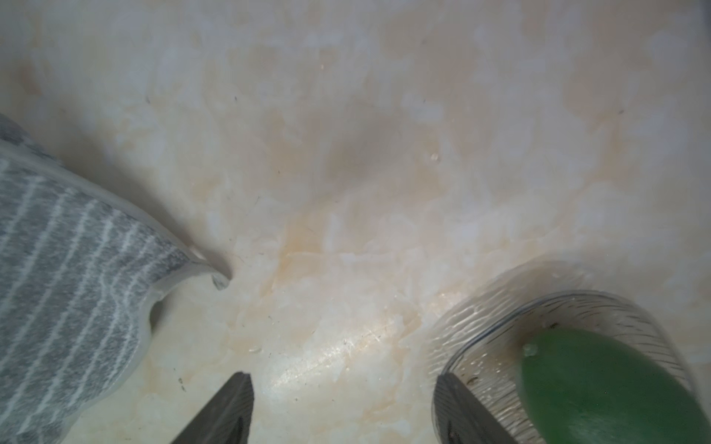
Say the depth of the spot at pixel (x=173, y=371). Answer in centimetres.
19.5 cm.

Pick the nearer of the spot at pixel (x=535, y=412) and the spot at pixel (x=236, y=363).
The spot at pixel (x=535, y=412).

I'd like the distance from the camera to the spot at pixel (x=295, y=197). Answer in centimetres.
16.1 cm.

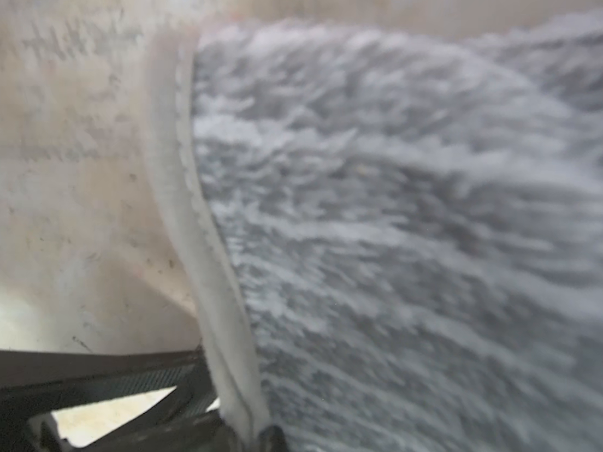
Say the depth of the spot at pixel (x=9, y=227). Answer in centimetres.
13.3 cm.

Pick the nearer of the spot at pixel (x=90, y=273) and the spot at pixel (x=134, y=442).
The spot at pixel (x=134, y=442).

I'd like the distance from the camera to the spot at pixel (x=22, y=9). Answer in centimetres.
9.7 cm.

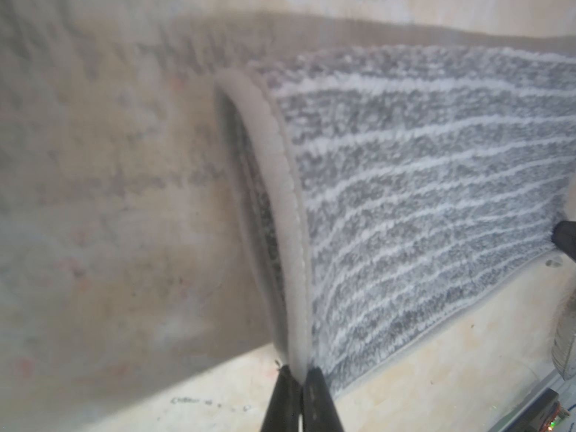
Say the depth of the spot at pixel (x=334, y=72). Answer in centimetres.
6.3 cm.

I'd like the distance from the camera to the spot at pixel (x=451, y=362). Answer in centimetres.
18.5 cm.

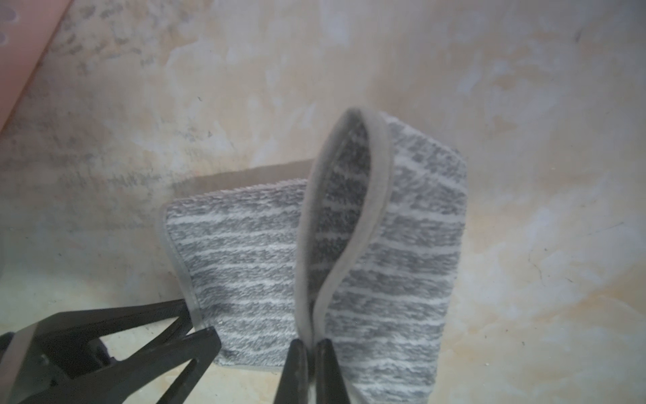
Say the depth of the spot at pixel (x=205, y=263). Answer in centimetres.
14.4 cm.

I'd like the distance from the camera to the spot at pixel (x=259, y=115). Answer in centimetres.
13.0 cm.

